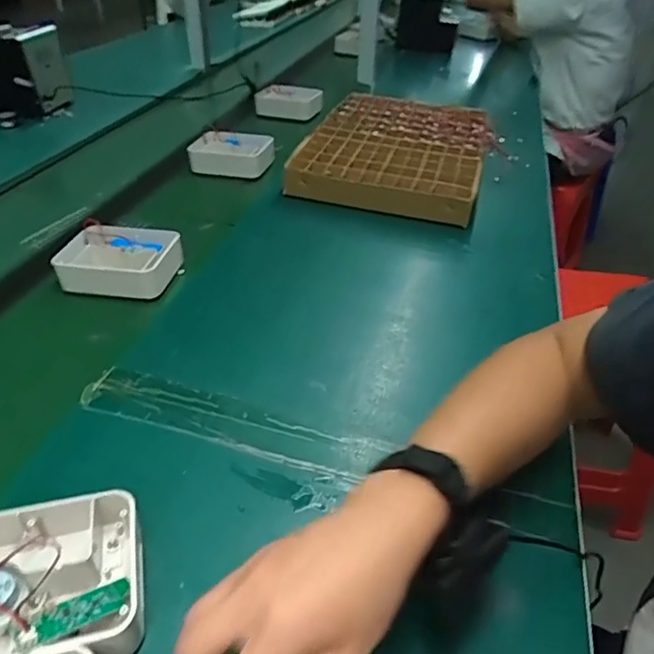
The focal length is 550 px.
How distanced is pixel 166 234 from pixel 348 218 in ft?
0.87

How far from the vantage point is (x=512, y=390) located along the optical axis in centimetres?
39.4

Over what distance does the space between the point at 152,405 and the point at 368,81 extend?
122.2 centimetres

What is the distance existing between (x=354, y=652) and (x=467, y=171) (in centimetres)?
71.6

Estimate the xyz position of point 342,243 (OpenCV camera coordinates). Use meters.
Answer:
(0.020, -0.111, 0.726)

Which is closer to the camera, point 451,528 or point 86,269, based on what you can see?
point 451,528

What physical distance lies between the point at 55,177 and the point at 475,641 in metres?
1.12

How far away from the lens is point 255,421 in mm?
493

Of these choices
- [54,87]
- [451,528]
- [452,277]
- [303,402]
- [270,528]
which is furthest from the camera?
[54,87]

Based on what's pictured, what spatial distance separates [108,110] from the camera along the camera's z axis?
42.53 inches

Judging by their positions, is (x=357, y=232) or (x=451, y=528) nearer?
(x=451, y=528)

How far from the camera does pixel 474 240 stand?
30.08 inches

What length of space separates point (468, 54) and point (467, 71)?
5.0cm

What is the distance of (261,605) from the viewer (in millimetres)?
276

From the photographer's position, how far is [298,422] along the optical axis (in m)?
0.50

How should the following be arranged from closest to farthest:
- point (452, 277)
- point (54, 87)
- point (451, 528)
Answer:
point (451, 528) < point (452, 277) < point (54, 87)

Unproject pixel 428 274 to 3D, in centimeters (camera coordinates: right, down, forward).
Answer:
(13.3, -6.9, 71.3)

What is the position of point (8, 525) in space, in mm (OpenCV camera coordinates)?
(-216, 135, 370)

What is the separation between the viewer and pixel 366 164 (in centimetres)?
84.6

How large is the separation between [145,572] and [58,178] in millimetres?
970

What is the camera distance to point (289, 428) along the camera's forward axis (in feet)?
1.61

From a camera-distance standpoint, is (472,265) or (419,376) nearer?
(419,376)

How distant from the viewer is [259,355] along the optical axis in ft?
1.92
